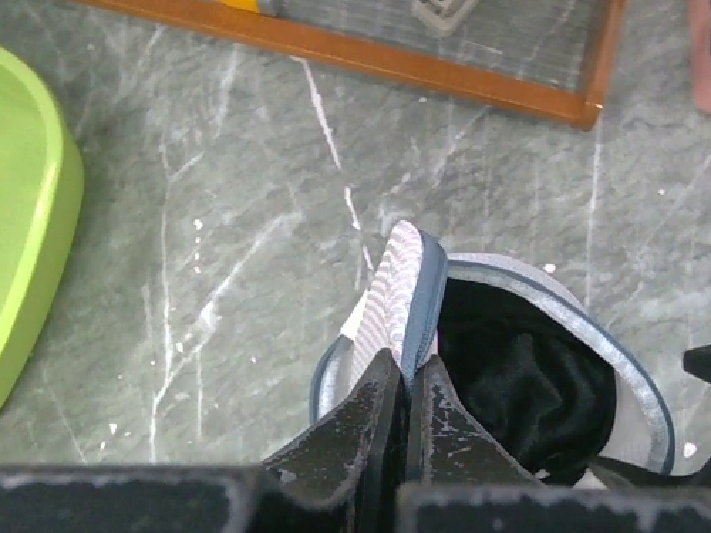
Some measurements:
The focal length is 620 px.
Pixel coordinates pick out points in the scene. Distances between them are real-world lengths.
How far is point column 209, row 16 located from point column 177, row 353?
0.220 meters
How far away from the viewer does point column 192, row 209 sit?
0.430 meters
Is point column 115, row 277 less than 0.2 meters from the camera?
no
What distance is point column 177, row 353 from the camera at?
0.423 meters
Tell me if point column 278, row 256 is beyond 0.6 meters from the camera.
no
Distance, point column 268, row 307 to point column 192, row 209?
0.083 meters
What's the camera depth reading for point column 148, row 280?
0.428 meters
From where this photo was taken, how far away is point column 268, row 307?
0.421 meters
